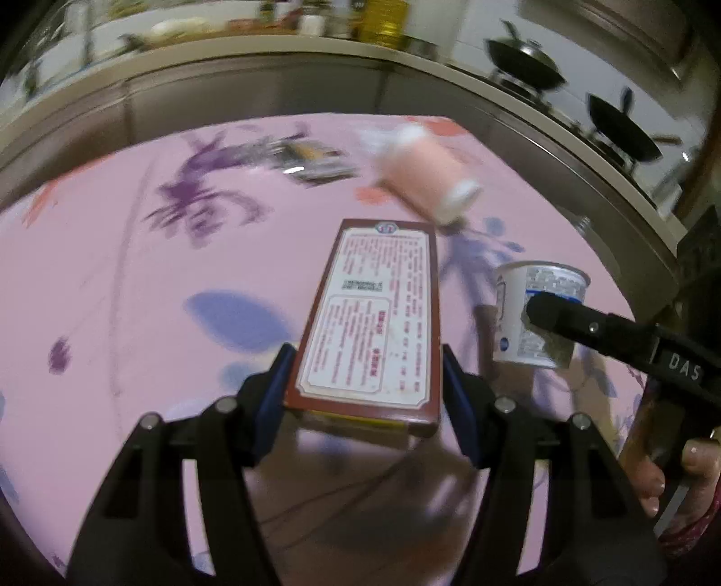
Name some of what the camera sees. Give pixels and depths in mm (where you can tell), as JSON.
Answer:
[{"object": "kitchen counter", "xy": [270, 49]}, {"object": "pink flowered tablecloth", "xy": [134, 293], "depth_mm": 136}, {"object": "white cap", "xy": [459, 202], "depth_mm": 213}, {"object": "flat dark packet", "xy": [315, 160], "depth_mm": 229}, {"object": "flat red-brown box", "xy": [373, 315], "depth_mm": 113}]

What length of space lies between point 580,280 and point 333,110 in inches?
31.21

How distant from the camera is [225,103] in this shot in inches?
17.38

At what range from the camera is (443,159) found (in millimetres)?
210

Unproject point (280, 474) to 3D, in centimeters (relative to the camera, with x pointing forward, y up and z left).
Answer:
(10.8, -9.1, 4.1)

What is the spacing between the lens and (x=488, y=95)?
559 mm

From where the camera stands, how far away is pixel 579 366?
193mm

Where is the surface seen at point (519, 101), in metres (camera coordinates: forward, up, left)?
(0.513, 0.470, -0.394)

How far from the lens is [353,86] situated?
0.672 m

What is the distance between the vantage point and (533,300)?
4.80 inches

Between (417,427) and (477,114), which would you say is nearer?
(417,427)

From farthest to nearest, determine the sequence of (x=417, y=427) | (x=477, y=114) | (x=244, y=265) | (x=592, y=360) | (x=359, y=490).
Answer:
(x=477, y=114) > (x=592, y=360) > (x=244, y=265) > (x=359, y=490) > (x=417, y=427)

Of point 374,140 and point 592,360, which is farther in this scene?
point 374,140

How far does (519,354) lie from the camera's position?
0.416 feet

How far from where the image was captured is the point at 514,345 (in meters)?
0.130

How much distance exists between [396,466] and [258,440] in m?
0.088

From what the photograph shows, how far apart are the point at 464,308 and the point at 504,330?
0.193ft

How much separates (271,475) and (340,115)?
45.4 cm
